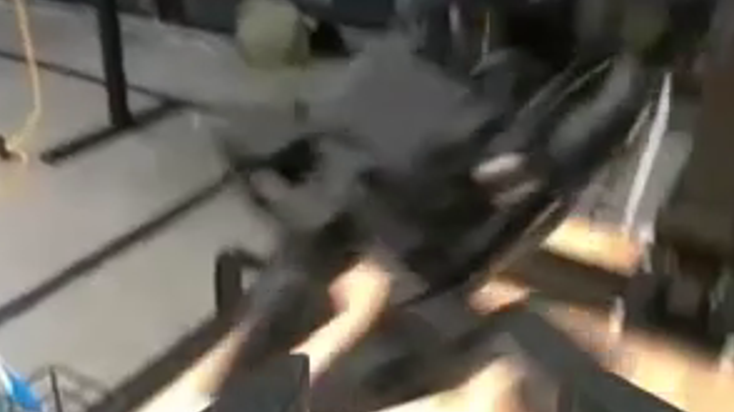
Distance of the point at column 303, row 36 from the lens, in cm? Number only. 400.3
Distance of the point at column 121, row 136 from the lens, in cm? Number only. 328.8
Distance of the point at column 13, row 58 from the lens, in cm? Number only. 404.6
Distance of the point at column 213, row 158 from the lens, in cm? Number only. 313.2
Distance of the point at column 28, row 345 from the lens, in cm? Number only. 206.0
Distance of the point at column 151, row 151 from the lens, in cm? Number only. 317.9
